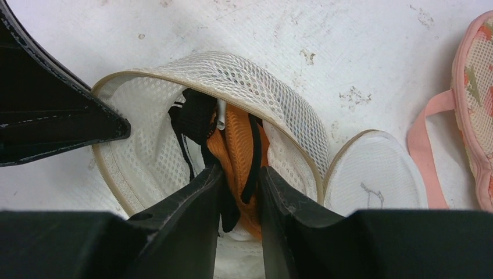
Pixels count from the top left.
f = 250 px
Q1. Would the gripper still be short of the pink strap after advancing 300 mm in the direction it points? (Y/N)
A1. N

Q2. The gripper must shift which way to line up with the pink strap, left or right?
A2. Right

